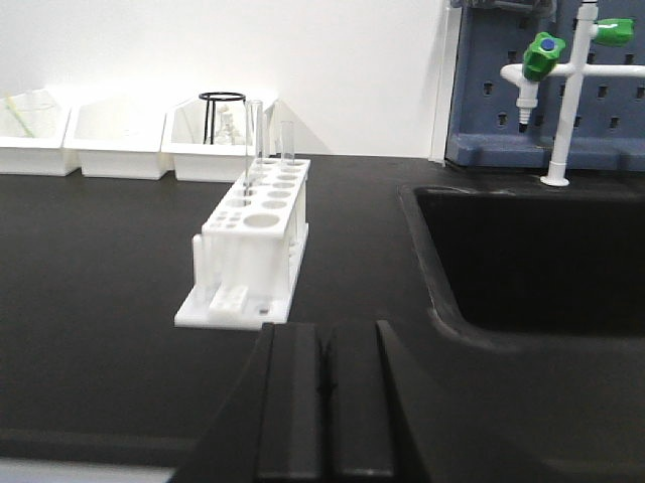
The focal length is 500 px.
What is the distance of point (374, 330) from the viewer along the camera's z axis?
0.378ft

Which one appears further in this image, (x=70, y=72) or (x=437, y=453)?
(x=70, y=72)

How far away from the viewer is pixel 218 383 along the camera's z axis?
373 mm

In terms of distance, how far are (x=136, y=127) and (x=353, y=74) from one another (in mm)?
442

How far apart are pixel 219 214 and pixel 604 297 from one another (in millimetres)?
699

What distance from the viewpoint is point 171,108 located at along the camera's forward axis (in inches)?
32.36

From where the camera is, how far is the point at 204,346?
41.4 cm

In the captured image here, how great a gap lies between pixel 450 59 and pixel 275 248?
65.9 cm

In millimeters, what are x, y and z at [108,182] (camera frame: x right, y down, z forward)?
(-340, -69, 803)

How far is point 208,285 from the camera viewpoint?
1.457 feet

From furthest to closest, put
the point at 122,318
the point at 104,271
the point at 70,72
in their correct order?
1. the point at 70,72
2. the point at 104,271
3. the point at 122,318

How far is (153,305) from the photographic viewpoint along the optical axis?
47.1 centimetres

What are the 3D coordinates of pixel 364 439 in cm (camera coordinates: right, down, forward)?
(0.7, 3.5, 8.3)

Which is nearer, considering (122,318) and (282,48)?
(122,318)

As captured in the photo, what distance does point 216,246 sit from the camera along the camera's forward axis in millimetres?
416

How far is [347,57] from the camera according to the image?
0.94 m

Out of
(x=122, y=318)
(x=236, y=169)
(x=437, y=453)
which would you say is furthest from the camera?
(x=236, y=169)

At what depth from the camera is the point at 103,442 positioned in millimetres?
325

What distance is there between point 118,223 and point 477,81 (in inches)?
26.15

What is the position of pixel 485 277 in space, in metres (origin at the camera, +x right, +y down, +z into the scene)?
(0.277, 0.088, 0.848)

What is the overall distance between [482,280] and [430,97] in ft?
1.20

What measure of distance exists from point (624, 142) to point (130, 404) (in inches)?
37.04

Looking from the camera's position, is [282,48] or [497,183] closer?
[497,183]
